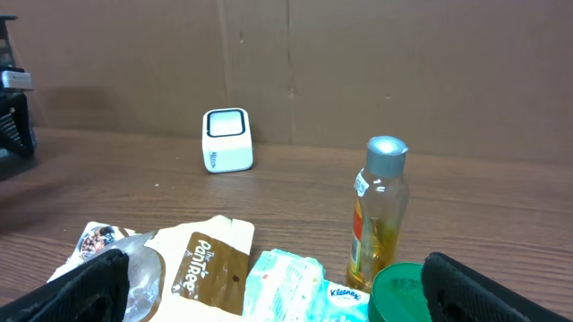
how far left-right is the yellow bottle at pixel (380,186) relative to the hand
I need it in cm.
7.8 centimetres right
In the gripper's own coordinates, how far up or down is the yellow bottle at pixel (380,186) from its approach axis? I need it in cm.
4.7 centimetres down
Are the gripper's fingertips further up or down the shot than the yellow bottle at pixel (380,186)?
Down
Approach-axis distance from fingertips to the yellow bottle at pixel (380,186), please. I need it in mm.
Approximately 135 millimetres
